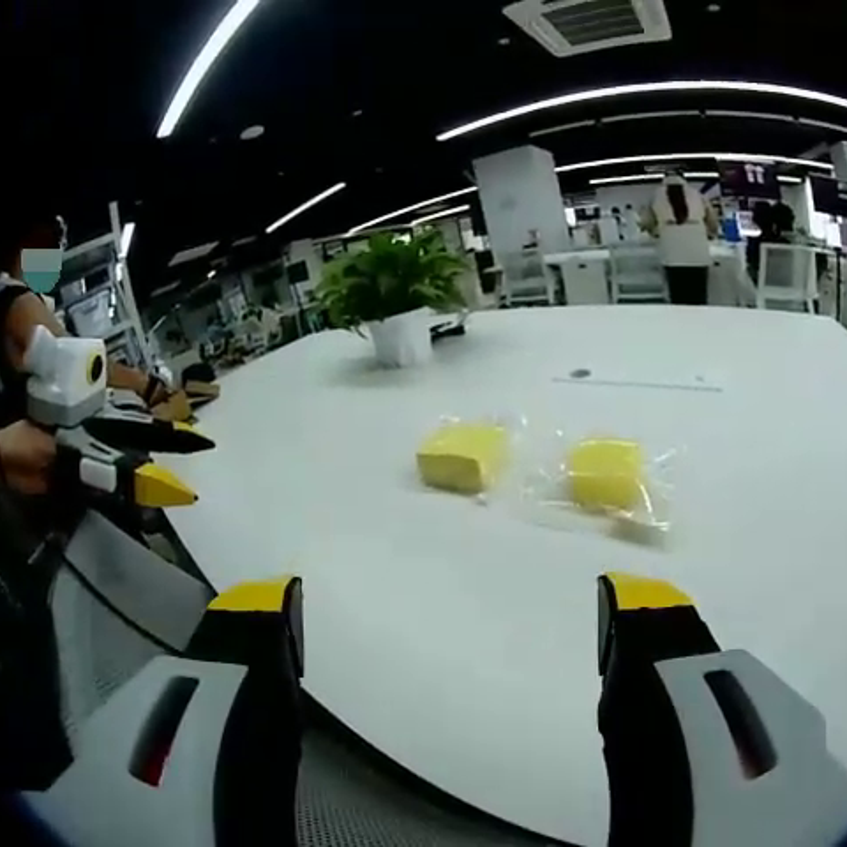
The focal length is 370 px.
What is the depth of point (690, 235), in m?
2.036
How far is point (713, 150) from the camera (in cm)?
365.8
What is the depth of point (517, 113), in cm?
319.5
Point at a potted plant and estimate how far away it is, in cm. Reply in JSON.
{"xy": [382, 290], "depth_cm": 77.7}
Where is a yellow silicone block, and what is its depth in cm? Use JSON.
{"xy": [459, 457], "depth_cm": 40.1}
